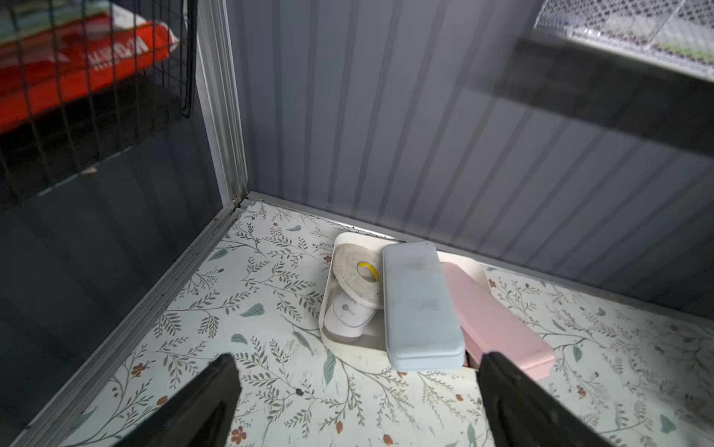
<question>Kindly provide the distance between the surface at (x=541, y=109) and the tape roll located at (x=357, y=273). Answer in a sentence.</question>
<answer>A straight line from the surface at (x=541, y=109) to the tape roll located at (x=357, y=273) would be 354 mm long.</answer>
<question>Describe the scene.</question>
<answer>A white tray sits on a surface covered in a leafy floral pattern, holding a roll of tape, a small white rounded object, and two long cases. Grey panels stand behind and to the left, with a black wire basket at the upper left and a light mesh basket at the upper right. Two dark gripper fingers show at the bottom edge.</answer>
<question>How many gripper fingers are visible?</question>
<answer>Two gripper fingers are visible.</answer>
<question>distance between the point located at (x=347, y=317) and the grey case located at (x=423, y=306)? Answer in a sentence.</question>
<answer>distance from the point located at (x=347, y=317) to the grey case located at (x=423, y=306) is roughly 101 mm</answer>
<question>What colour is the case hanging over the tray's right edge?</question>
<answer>It is pink.</answer>
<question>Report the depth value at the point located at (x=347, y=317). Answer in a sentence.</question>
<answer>The range from the camera to the point located at (x=347, y=317) is 339 mm.</answer>
